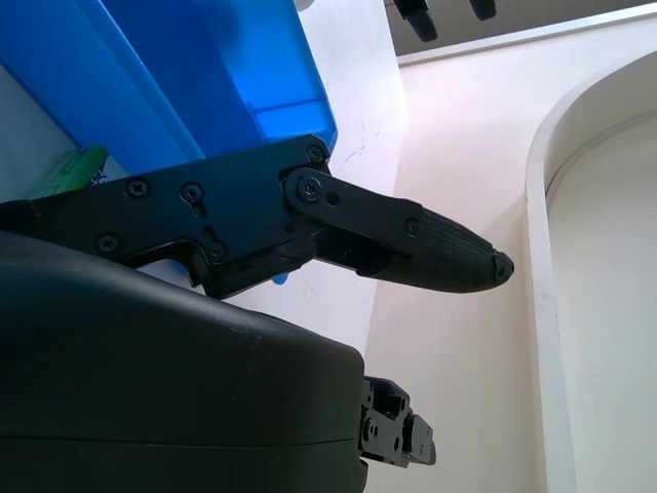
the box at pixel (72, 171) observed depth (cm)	18
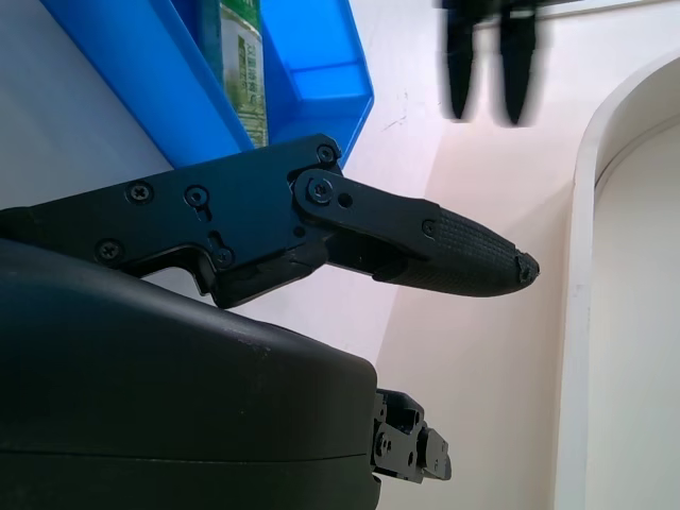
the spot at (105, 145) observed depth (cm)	23
